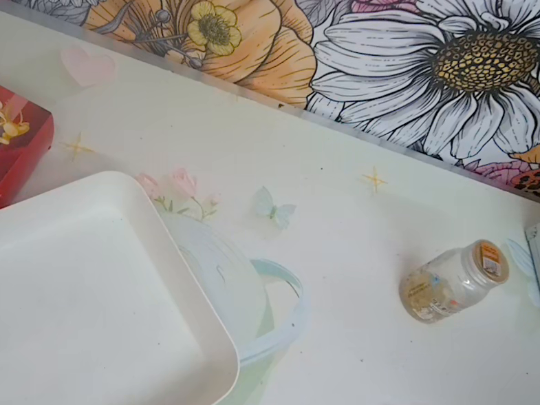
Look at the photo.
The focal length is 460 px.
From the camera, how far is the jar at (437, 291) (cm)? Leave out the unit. 44.0
